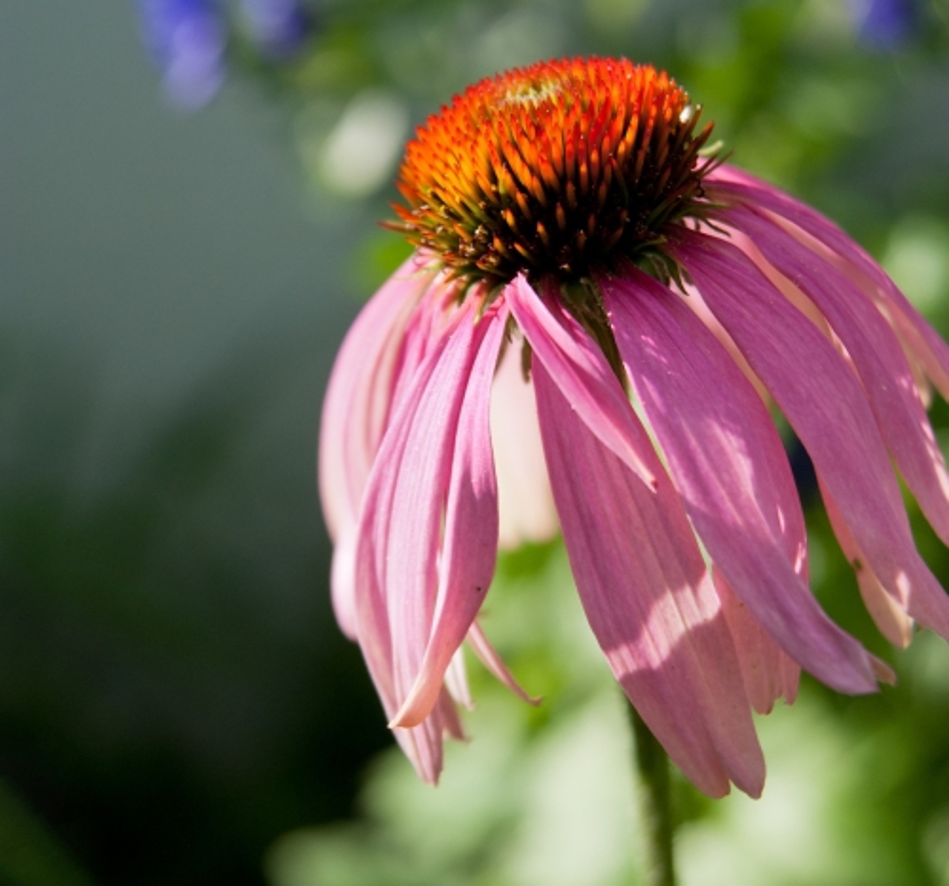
Q: wondering how long the pink petal seen at 651,600 is
Tell me briefly.
A: Around 0.045 m long.
Q: wondering how long the spiky disc floret is
Tell me briefly.
A: Around 0.035 m long.
Q: Which is the far one, the spiky disc floret or the pink petal seen at 651,600? Answer in a sentence.
A: The spiky disc floret is farther.
Q: the pink petal seen at 651,600, width
Tell me briefly.
A: About 0.011 m.
Q: What is the Euclidean distance between the spiky disc floret seen at 555,169 and the pink petal seen at 651,600? Tell me briefly.
A: Roughly 0.054 m.
